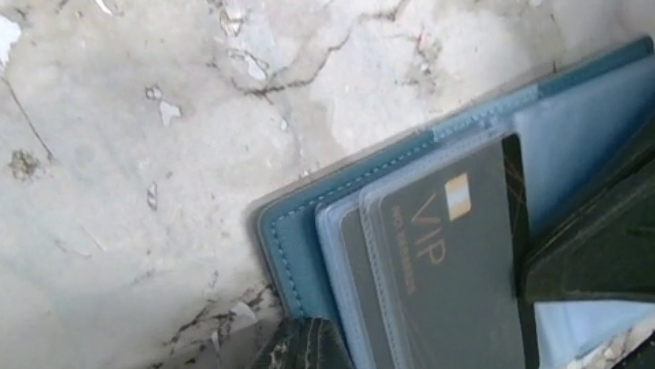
**Suppose a robot drags the dark credit card at (448, 293) a little to the right. Relative to the image, is that away from the centre or toward the centre?**
away from the centre

**Say the dark credit card at (448, 293) is blown rightward. Does it drift toward the middle or the edge of the image?**
the edge

